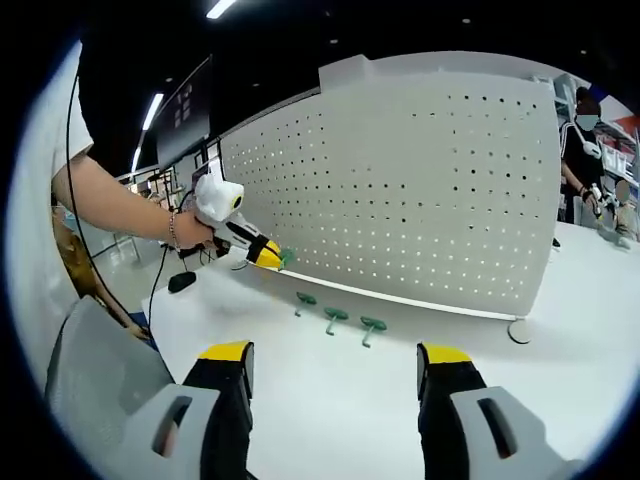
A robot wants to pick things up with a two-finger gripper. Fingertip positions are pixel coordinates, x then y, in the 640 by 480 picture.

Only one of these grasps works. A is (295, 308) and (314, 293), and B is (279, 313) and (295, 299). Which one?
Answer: A

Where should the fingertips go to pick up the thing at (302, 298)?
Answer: [[296, 308], [315, 293]]

